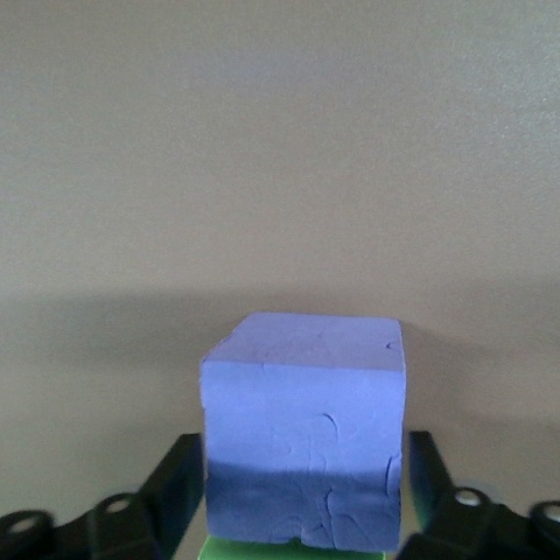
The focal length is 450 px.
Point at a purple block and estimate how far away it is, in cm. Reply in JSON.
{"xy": [305, 432], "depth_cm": 13.0}
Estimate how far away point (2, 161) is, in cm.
18.5
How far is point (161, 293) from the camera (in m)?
0.185
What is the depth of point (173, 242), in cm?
18.0
